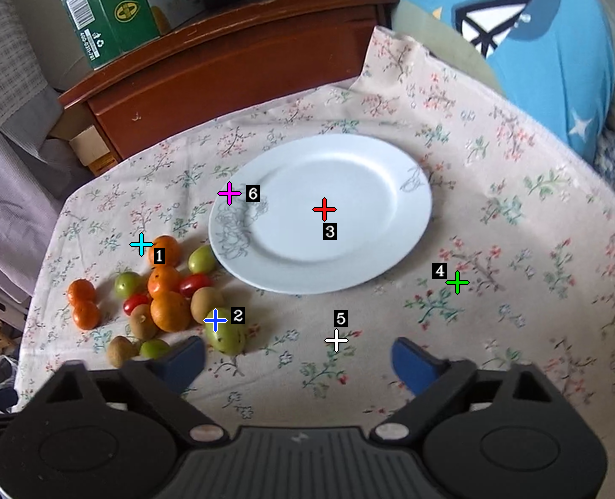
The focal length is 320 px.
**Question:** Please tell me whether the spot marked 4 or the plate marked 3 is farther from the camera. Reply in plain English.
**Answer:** The plate marked 3 is the more distant one.

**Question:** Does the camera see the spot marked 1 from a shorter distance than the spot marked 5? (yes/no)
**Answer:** no

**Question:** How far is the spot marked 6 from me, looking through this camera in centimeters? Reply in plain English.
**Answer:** Looks like 31.5 cm.

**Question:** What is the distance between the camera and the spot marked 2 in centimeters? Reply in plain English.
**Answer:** Roughly 21.3 cm.

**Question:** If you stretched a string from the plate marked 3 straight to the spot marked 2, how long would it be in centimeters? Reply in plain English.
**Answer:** ~14.0 cm

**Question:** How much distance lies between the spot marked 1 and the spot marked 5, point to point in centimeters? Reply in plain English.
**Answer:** The distance is about 24.2 cm.

